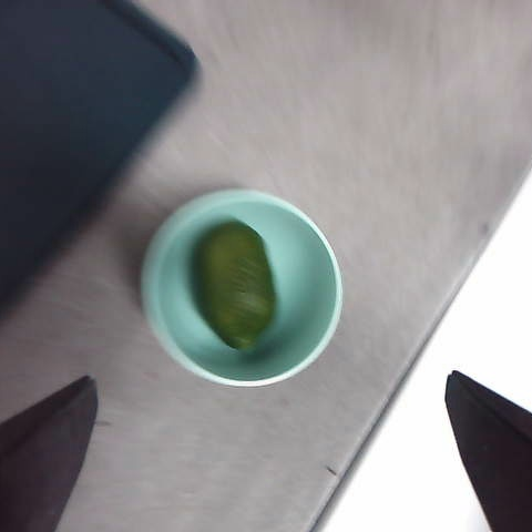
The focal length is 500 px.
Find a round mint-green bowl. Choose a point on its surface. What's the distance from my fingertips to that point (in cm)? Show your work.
Where the fingertips would meet: pixel (277, 387), depth ≈ 12.3 cm
Round mint-green bowl: pixel (303, 261), depth ≈ 34.7 cm
Forward = object depth - fingertip depth = 34.7 - 12.3 = 22.4 cm
Right of the fingertips ≈ 2.0 cm
Down from the fingertips ≈ -3.3 cm
Total distance = √(forward² + right² + down²) = √(22.4² + 2.0² + (-3.3)²) = 22.7 cm
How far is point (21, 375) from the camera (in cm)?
33.7
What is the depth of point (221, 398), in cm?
35.3
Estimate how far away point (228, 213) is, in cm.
33.8
